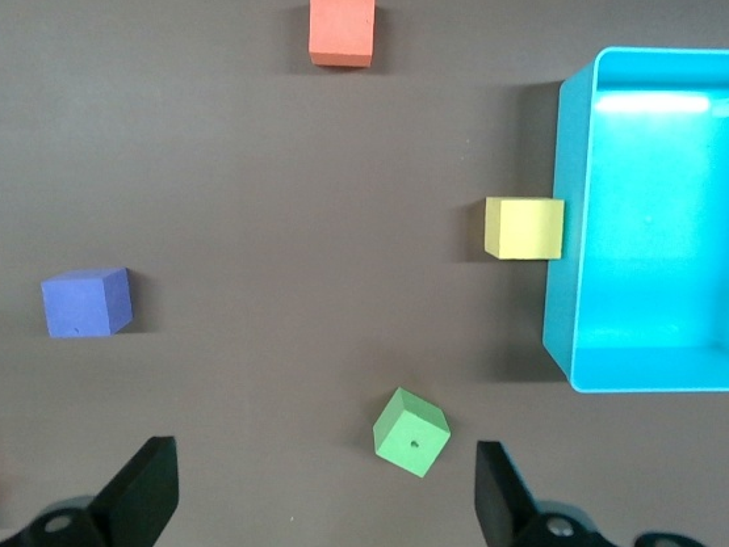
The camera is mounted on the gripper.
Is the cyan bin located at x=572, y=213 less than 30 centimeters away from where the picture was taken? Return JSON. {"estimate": false}
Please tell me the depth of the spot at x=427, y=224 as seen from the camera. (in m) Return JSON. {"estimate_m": 0.564}
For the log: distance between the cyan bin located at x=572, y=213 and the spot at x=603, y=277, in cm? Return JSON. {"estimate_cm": 12.7}
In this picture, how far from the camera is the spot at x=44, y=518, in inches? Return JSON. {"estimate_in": 4.2}
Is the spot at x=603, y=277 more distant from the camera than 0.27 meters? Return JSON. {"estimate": true}
